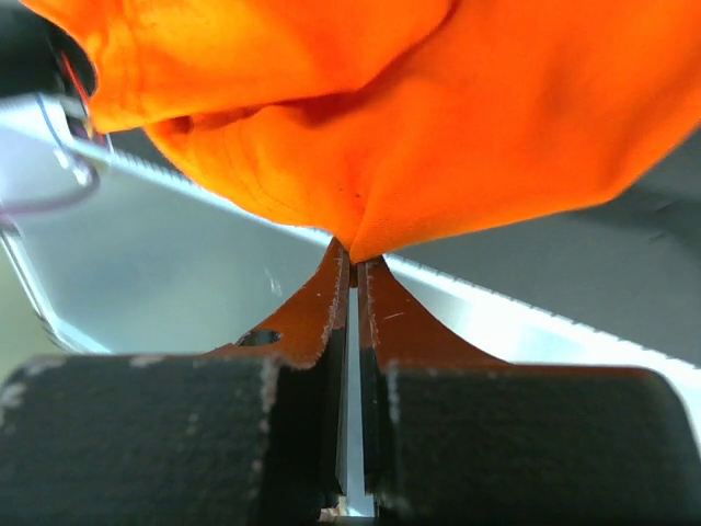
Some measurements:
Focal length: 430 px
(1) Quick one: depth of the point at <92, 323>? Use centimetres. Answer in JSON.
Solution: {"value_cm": 56.4}
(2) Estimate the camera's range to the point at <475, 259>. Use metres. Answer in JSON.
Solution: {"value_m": 0.239}
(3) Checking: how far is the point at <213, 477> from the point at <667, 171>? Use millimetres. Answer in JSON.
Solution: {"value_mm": 211}
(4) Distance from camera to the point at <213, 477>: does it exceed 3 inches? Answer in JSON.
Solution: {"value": false}
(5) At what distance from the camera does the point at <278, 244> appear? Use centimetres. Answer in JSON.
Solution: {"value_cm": 31.8}
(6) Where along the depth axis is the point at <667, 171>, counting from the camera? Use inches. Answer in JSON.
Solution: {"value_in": 6.9}
